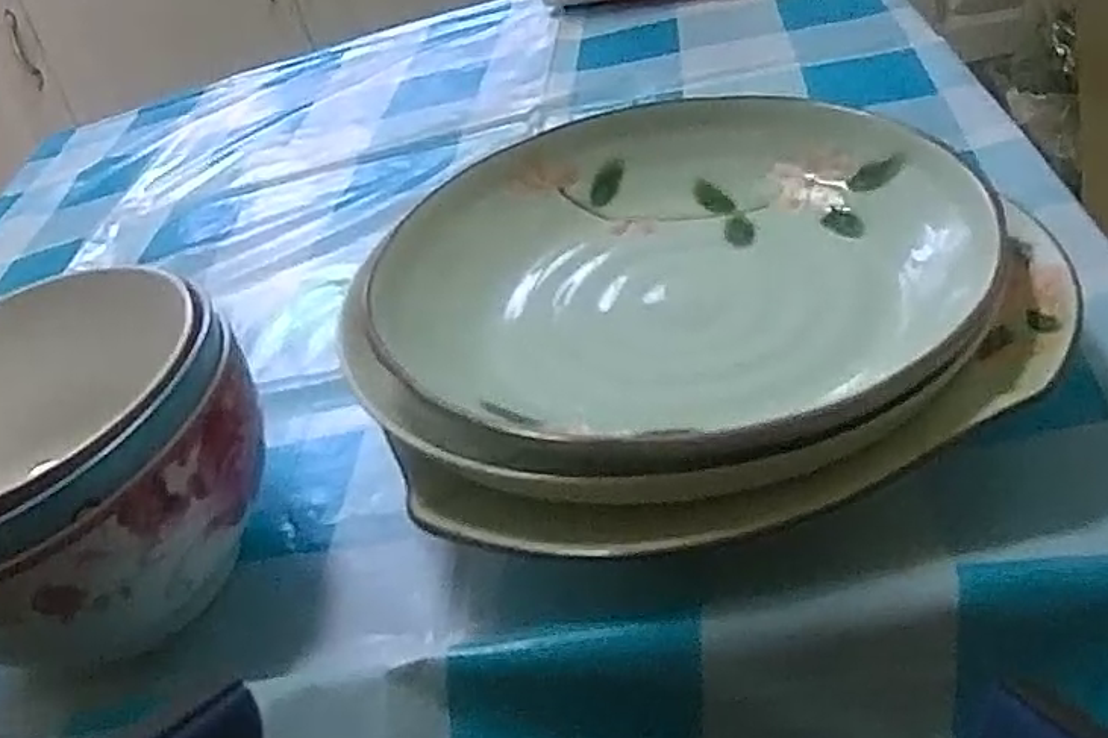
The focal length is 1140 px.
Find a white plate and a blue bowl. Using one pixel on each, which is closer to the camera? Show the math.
White plate: at (704, 276), depth ≈ 31.6 cm
Blue bowl: at (105, 467), depth ≈ 24.7 cm
Compare the depths: 24.7 < 31.6
Answer: blue bowl
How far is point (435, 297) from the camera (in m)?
0.32
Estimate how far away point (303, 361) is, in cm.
39.7
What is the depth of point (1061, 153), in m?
1.26
